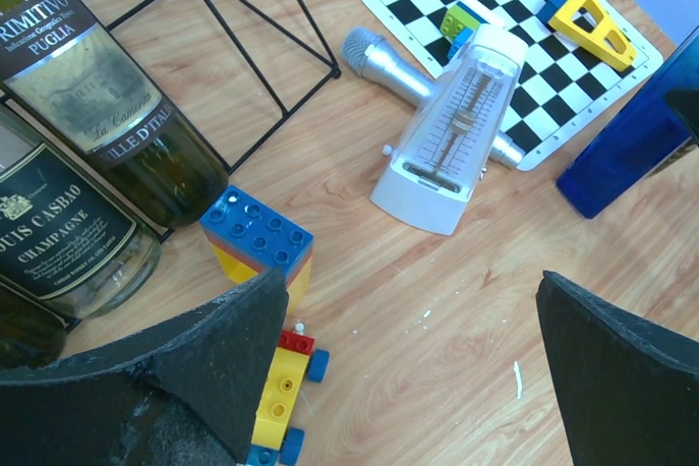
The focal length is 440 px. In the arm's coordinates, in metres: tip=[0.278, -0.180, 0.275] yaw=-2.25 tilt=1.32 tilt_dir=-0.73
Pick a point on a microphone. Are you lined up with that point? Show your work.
Microphone: at (369, 54)
Where the gripper would land if it went straight down: (349, 368)
Gap right in the picture ≈ -0.004 m
Gap up in the picture ≈ 0.315 m
Picture right, in the arm's axes = (cos(yaw), sin(yaw)) = (cos(-2.25), sin(-2.25)) = (-0.628, -0.778)
Picture up, in the arm's axes = (-sin(yaw), cos(yaw)) = (0.778, -0.628)
Move = gap right × picture right + gap up × picture up = -0.004 × (-0.628, -0.778) + 0.315 × (0.778, -0.628) = (0.248, -0.195) m
Goal = tip + move = (0.278, -0.180) + (0.248, -0.195) = (0.526, -0.375) m
Distance to move = √(0.248² + (-0.195)²) = 0.315 m
Lined up (within 0.02 m)? 0.315 ≥ 0.02, so no
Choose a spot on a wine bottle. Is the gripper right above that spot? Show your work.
Wine bottle: at (55, 59)
Where the gripper would land if it went straight down: (349, 368)
Gap right in the picture ≈ -0.202 m
Gap up in the picture ≈ 0.155 m
Picture right, in the arm's axes = (cos(yaw), sin(yaw)) = (cos(-2.25), sin(-2.25)) = (-0.628, -0.778)
Picture up, in the arm's axes = (-sin(yaw), cos(yaw)) = (0.778, -0.628)
Move = gap right × picture right + gap up × picture up = -0.202 × (-0.628, -0.778) + 0.155 × (0.778, -0.628) = (0.247, 0.060) m
Goal = tip + move = (0.278, -0.180) + (0.247, 0.060) = (0.525, -0.120) m
Distance to move = √(0.247² + 0.060²) = 0.254 m
Lined up (within 0.02 m)? 0.254 ≥ 0.02, so no
